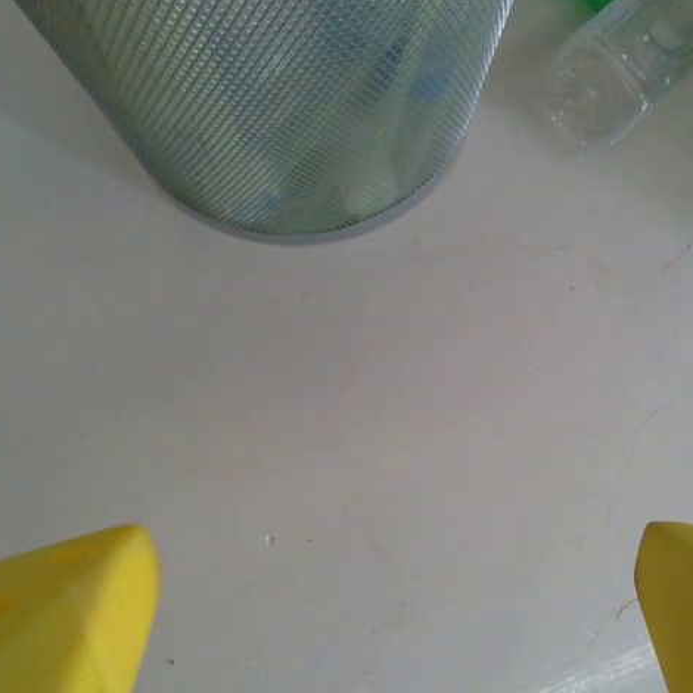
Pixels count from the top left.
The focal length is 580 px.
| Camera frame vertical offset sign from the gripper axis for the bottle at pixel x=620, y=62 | up |
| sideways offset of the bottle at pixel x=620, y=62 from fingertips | right by 0.119 meters |
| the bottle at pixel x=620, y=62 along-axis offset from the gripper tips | 0.266 meters |
